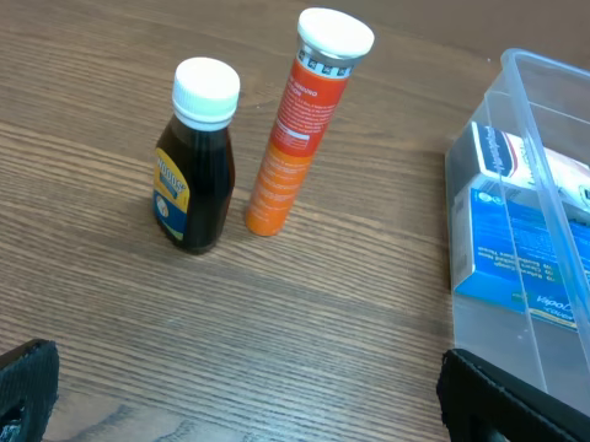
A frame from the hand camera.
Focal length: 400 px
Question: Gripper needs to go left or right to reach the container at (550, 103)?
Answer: Right, I think.

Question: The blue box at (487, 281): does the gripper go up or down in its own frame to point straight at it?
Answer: You'd move down.

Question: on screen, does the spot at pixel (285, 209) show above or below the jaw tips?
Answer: In the image, the spot at pixel (285, 209) is above the jaw tips.

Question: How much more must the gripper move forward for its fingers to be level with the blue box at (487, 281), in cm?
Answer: The blue box at (487, 281) is 13.9 centimetres ahead.

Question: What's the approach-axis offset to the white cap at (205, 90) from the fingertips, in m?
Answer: Roughly 0.109 metres.

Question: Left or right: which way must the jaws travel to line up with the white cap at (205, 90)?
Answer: Left, as far as I can tell.

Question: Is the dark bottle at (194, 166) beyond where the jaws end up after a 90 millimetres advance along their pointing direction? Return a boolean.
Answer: True

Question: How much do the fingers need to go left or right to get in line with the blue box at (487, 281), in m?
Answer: For the blue box at (487, 281): 0.153 metres right.

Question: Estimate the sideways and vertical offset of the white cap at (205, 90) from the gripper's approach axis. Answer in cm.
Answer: You'd move 1.7 centimetres left and 4.8 centimetres up.

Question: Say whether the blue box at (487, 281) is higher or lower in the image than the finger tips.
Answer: The blue box at (487, 281) is higher in the image.

